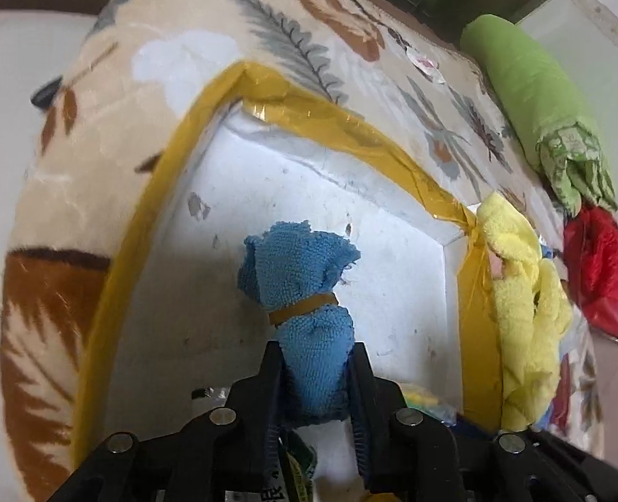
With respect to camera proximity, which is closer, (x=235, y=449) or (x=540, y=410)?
(x=235, y=449)

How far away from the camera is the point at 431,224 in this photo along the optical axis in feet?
0.710

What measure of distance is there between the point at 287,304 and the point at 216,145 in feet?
0.293

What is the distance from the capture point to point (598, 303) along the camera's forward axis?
41.2cm

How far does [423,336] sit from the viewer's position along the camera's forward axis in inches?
7.61

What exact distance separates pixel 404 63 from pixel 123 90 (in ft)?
1.159

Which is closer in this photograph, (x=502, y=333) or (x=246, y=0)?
(x=502, y=333)

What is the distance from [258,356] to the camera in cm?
13.5

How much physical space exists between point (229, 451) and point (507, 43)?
822 mm

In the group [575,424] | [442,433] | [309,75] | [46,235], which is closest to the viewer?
[442,433]

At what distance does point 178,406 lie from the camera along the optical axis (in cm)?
10.9

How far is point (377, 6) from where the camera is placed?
1.492 feet

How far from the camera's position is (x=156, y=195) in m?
0.089

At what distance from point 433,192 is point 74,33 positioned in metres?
0.281

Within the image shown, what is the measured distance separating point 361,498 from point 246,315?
10.6 cm

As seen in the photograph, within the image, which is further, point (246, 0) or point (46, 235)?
point (246, 0)

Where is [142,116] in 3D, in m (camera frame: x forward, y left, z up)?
(0.152, 0.086, 0.070)

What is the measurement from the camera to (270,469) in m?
0.065

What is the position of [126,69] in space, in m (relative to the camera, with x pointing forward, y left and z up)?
(0.160, 0.107, 0.109)

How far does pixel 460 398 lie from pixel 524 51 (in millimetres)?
700

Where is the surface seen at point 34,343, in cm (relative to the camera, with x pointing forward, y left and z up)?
(9.8, 10.8, -3.4)

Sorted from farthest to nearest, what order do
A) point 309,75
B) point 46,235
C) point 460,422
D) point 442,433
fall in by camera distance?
point 309,75
point 460,422
point 46,235
point 442,433

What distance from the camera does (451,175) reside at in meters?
0.307
